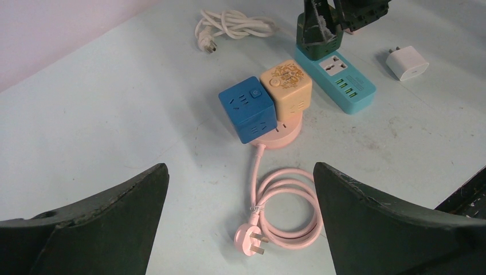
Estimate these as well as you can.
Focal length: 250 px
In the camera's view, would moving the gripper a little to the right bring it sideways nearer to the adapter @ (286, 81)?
yes
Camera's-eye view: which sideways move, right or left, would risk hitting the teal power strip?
right
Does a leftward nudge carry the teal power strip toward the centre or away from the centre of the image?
toward the centre
